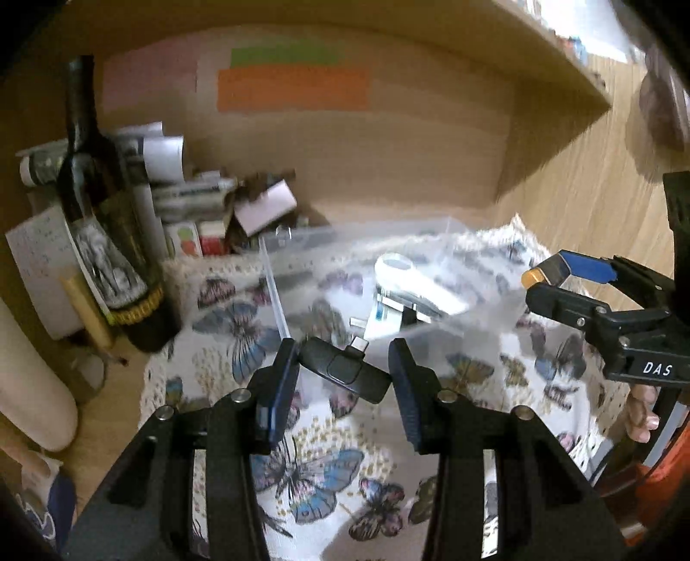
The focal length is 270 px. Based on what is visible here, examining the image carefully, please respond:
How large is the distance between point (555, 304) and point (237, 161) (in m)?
0.374

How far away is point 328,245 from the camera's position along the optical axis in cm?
31.8

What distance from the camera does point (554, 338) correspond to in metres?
0.266

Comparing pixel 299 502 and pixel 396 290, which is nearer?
pixel 299 502

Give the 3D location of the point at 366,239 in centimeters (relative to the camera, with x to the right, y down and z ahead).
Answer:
(2.7, -4.9, 32.8)

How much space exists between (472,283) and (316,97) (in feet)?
1.104

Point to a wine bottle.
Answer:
[103,241]

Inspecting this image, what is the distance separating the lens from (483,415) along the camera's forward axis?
6.5 centimetres

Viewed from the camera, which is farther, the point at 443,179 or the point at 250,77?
the point at 443,179

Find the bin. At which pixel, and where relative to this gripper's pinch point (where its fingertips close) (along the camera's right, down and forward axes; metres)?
(275, 294), offset (-0.052, -0.023, 0.065)

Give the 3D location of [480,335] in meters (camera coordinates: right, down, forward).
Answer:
(0.136, 0.057, 0.238)

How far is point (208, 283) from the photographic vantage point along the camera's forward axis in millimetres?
275

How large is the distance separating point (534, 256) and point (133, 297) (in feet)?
1.947

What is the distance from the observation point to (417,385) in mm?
85

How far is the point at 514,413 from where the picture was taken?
0.206ft

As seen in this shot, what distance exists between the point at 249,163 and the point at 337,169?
13.0 cm

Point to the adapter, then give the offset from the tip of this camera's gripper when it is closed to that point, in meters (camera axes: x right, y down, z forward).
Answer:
(344,370), offset (0.000, 0.008, -0.012)

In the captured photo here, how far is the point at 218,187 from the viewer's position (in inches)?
9.36

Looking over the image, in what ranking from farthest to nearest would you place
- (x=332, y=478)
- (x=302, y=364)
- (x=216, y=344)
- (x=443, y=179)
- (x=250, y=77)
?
(x=443, y=179) → (x=250, y=77) → (x=216, y=344) → (x=332, y=478) → (x=302, y=364)

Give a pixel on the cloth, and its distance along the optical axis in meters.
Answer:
(327, 470), 0.156 meters

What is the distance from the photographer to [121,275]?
163 mm
